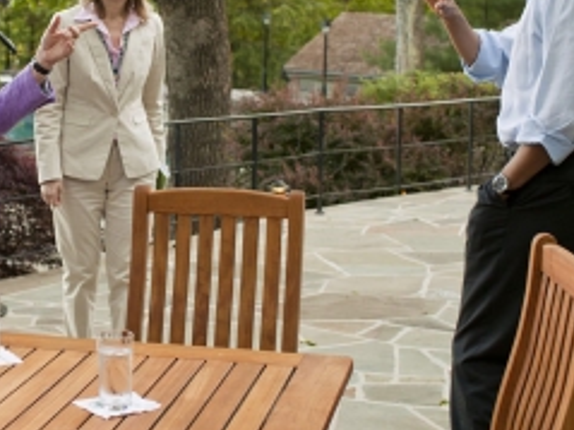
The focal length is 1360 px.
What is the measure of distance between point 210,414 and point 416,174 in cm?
1237

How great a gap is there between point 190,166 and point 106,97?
590cm

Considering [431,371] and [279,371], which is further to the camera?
[431,371]

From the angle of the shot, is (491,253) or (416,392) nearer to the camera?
(491,253)

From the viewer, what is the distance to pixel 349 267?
886 centimetres

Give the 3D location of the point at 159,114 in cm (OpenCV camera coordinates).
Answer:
(-52, -41, 558)

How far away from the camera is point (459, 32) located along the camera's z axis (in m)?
4.30

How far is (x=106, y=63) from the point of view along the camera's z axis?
5276 mm

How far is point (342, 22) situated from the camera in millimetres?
44773

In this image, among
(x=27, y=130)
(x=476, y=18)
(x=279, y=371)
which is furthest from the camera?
(x=476, y=18)

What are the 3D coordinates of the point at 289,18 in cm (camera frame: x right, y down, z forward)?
(8, -616, 4260)

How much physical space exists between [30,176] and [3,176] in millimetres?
182

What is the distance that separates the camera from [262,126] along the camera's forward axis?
48.7 ft

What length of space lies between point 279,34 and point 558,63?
1584 inches

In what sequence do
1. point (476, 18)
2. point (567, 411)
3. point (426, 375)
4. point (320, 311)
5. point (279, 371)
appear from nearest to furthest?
point (567, 411)
point (279, 371)
point (426, 375)
point (320, 311)
point (476, 18)

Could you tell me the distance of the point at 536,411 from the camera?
2925 mm

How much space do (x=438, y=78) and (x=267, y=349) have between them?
1384cm

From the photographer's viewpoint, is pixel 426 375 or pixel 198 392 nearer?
pixel 198 392

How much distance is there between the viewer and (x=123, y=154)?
208 inches

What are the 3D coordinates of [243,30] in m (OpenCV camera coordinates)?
(-1.32, -5.70, 41.85)

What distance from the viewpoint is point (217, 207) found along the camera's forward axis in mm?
3949

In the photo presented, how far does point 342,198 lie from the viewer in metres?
15.1

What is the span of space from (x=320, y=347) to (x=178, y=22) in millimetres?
6151
